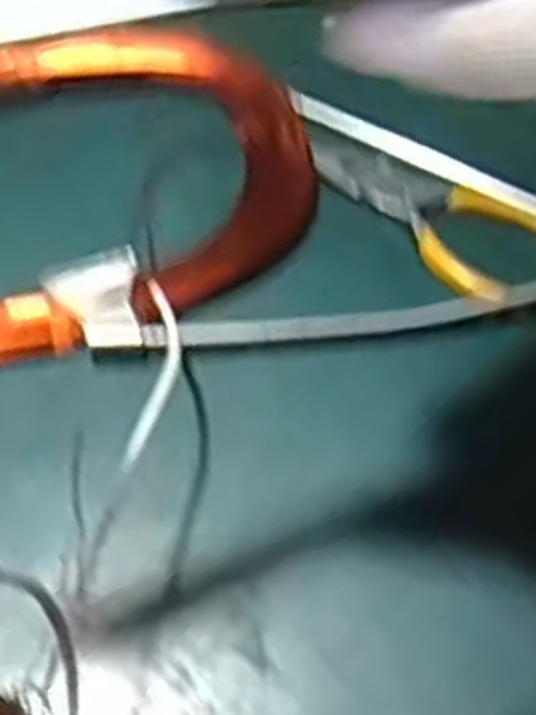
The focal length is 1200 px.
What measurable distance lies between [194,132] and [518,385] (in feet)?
0.543

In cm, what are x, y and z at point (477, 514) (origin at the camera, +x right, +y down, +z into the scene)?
(7.2, 5.3, 41.0)

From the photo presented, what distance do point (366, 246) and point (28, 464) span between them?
15.2 cm

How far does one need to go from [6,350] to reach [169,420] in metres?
0.067

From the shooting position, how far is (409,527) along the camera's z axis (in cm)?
40.9

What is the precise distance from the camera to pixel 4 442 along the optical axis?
429mm

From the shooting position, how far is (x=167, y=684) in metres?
0.389

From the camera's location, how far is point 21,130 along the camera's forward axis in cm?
48.1

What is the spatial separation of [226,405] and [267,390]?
0.60 inches

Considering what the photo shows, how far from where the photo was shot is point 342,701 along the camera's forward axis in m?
0.385

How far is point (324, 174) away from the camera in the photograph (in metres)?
0.481

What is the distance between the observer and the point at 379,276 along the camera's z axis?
1.536 ft

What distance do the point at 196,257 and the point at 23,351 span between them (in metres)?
0.074

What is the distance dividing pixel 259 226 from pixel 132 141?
6.0cm

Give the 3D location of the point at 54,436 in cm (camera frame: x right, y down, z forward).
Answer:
(-7.2, 2.6, 42.6)

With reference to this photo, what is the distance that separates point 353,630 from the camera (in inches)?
15.49

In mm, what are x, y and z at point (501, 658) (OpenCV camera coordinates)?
(76, 96, 389)

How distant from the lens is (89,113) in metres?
0.480
